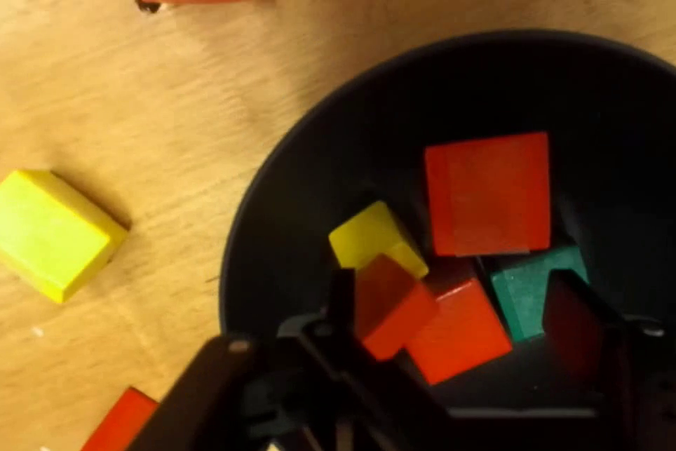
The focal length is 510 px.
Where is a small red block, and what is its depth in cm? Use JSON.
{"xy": [397, 307], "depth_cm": 17.1}
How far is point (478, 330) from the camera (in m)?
0.20
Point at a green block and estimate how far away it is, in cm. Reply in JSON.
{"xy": [522, 278], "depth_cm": 19.2}
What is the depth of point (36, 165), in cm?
21.1
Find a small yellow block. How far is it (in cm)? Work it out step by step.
Position in the image: (38, 226)
Edge pixels: (13, 270), (74, 190)
Span in pixels = √((74 − 13)² + (270 − 190)²) = 101 px
Actual span ≈ 3.7 cm
Distance = focal length × actual span ÷ span in pixels = 510 × 3.7 ÷ 101 = 18.7 cm
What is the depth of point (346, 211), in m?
0.21
